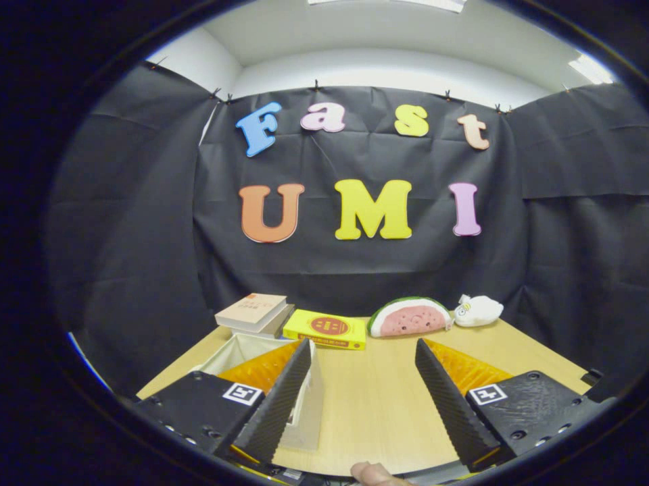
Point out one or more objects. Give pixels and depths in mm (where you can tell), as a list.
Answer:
- flat yellow box (325, 331): 645 mm
- small white plush toy (479, 310): 606 mm
- watermelon-slice plush (410, 317): 646 mm
- storage box (250, 354)

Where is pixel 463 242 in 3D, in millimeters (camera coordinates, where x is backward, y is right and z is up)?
(-917, 677, 5)

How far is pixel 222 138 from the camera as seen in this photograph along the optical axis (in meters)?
1.127

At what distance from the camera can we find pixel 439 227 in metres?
0.927

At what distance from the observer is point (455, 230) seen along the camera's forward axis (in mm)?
916

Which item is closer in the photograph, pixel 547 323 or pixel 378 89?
pixel 547 323

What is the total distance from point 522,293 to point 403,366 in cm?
97.9

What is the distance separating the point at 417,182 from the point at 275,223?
728 millimetres

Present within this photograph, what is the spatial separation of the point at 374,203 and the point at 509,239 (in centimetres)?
77.5

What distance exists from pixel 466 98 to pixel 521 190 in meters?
0.778

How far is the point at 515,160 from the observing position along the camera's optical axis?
0.807m

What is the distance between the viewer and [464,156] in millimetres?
892

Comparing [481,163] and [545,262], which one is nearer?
[545,262]

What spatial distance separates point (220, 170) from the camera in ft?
3.647

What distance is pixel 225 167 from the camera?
1.117m

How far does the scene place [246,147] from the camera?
1.115 metres

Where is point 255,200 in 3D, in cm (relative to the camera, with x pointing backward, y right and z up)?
(-107.9, -36.9, 25.2)

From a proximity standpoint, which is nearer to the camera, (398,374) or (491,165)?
(398,374)
